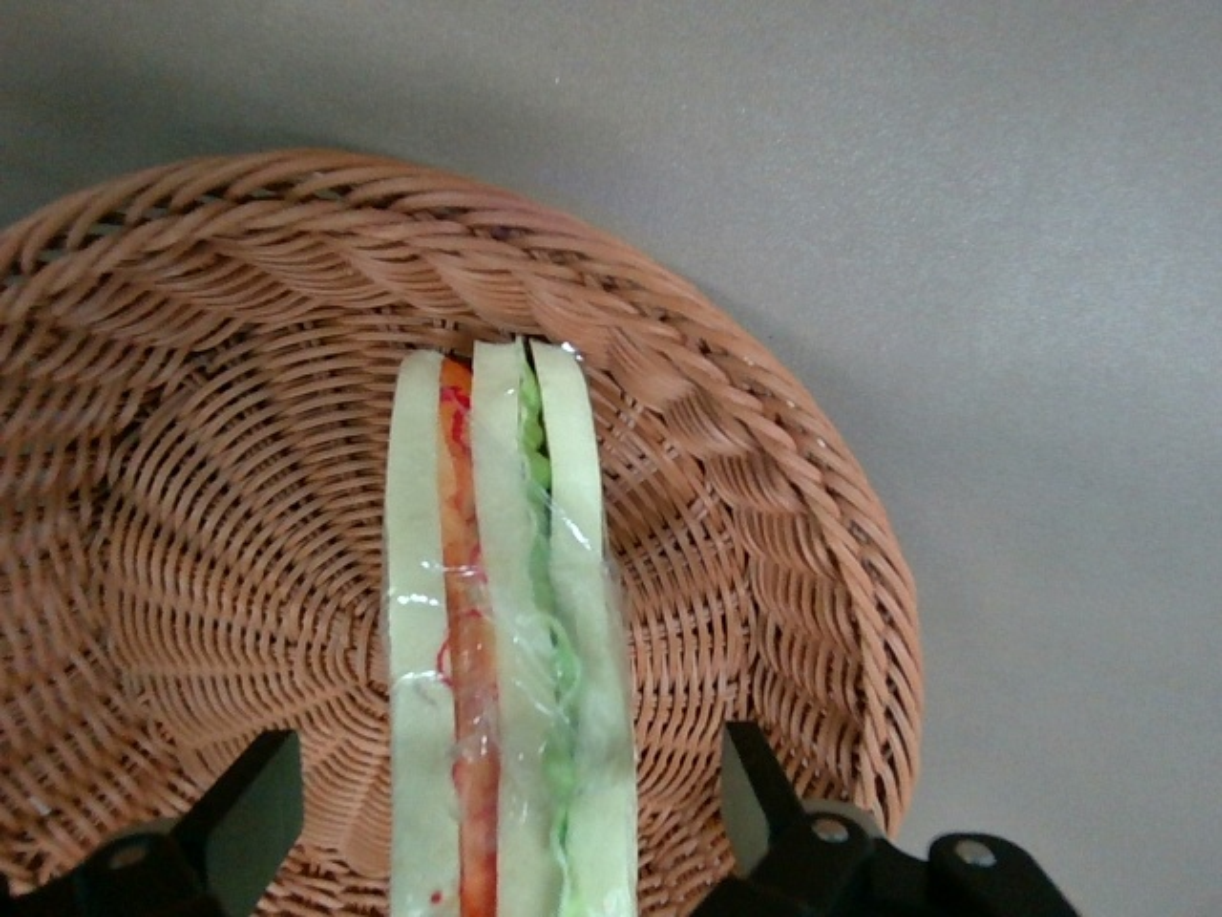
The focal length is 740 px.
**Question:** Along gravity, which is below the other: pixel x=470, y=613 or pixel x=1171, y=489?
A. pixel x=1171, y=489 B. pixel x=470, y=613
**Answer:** A. pixel x=1171, y=489

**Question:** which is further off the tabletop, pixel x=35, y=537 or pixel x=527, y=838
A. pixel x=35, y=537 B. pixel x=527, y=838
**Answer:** B. pixel x=527, y=838

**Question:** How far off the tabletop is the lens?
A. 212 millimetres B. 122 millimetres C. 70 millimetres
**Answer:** A. 212 millimetres

